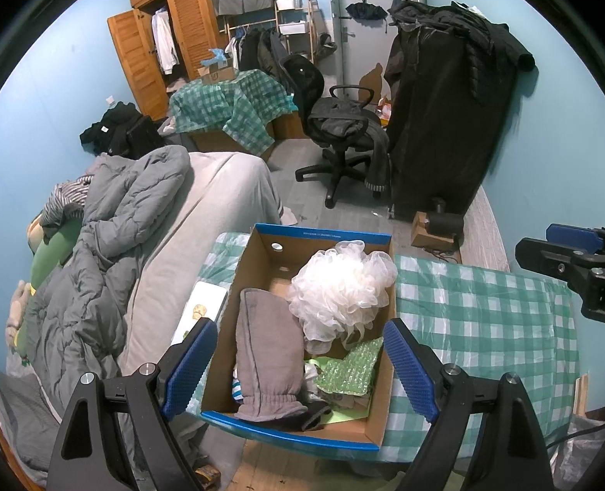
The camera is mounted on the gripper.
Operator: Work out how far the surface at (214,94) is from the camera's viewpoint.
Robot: 126.3 cm
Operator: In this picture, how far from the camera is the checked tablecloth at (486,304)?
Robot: 36.5 cm
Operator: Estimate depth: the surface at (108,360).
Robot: 51.0 cm
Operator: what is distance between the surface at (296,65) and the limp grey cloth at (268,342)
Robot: 137.8 cm
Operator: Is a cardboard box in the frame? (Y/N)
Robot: Y
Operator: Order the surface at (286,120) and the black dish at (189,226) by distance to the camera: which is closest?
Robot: This photo doesn't show any black dish.
